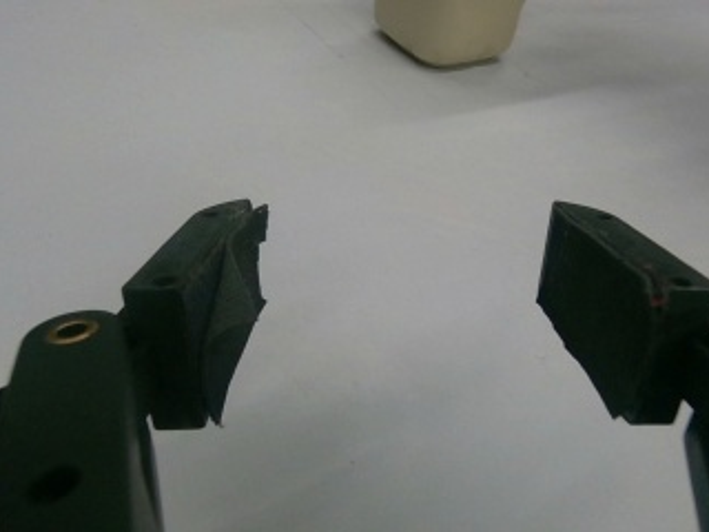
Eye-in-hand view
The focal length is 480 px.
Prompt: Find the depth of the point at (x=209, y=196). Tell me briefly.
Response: Approximately 20.6 centimeters.

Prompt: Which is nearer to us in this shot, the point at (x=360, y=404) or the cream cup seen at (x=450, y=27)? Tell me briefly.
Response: The point at (x=360, y=404), I think.

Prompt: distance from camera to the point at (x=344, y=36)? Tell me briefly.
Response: Depth: 33.6 centimeters.

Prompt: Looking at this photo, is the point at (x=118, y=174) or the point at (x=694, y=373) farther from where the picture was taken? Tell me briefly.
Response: the point at (x=118, y=174)

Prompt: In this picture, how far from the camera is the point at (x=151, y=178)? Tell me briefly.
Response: 21.0 centimeters.

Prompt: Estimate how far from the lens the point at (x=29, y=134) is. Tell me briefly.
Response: Roughly 22.2 centimeters.

